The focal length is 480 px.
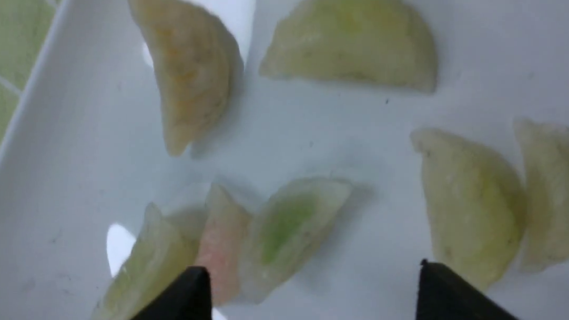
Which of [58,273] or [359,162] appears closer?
[359,162]

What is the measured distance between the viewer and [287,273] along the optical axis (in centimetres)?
17.8

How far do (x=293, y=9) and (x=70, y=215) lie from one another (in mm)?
122

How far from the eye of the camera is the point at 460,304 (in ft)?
0.296

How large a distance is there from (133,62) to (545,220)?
149 mm

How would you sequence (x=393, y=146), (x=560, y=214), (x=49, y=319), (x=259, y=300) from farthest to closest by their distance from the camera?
(x=49, y=319) > (x=259, y=300) > (x=393, y=146) > (x=560, y=214)

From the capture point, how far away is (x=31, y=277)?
0.671 feet

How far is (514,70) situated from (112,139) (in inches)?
5.70

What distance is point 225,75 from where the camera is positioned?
168 mm

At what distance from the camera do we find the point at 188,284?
10.3 cm

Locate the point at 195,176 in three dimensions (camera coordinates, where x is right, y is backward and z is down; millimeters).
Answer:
(-34, -182, 6)

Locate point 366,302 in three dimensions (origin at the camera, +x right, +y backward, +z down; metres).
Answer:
(0.030, -0.174, 0.053)

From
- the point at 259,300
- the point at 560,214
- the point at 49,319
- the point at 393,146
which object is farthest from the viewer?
the point at 49,319

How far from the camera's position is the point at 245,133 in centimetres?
17.4

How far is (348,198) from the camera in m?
0.169

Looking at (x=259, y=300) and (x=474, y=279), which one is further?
(x=259, y=300)

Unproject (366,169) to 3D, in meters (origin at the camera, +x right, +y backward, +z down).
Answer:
(0.029, -0.165, 0.003)

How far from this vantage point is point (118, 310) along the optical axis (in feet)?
0.573

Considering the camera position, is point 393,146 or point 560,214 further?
point 393,146

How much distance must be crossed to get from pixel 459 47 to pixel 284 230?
0.085 m

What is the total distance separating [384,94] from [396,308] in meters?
0.077

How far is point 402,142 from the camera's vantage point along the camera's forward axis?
0.527 feet

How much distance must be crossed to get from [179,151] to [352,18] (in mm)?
77
